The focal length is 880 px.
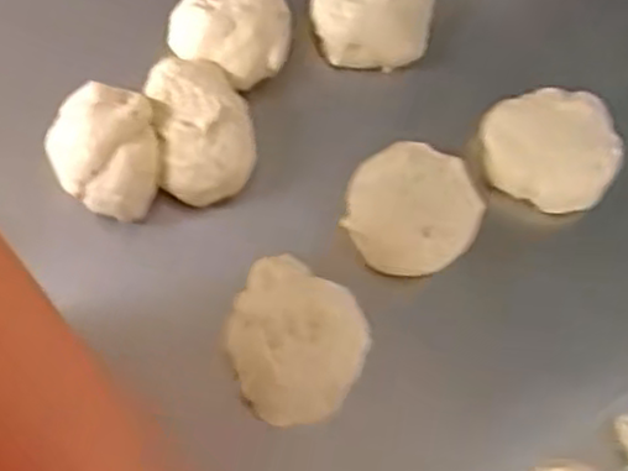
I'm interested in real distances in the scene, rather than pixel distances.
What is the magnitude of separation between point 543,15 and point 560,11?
15 millimetres

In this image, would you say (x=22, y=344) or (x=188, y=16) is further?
(x=188, y=16)

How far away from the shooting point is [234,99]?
526mm

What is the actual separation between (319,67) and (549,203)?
16.7 centimetres

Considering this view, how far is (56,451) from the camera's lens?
31.8 cm

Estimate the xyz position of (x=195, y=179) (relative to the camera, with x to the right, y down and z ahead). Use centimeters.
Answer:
(-6.9, -3.3, 51.0)

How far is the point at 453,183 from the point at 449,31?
353mm

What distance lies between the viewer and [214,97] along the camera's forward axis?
52.2 cm

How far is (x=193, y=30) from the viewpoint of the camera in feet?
1.766

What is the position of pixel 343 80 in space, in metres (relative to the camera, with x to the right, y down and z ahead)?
(0.019, -0.102, 0.576)

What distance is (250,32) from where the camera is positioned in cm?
53.1

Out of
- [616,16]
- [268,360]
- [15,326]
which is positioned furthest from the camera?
[616,16]

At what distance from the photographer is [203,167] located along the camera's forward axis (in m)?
0.507

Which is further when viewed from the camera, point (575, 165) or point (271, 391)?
point (575, 165)

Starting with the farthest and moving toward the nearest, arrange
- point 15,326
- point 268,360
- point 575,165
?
point 575,165 → point 268,360 → point 15,326

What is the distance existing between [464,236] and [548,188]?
0.066 meters

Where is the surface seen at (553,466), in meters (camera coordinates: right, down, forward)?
(0.126, 0.123, 0.485)

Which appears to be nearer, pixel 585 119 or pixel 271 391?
pixel 271 391

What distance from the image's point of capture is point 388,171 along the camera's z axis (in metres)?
0.521

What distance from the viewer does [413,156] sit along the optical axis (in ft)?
1.722

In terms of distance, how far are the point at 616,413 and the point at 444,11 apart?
439mm

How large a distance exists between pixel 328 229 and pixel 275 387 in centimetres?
16.1

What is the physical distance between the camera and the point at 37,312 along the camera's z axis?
0.314 metres
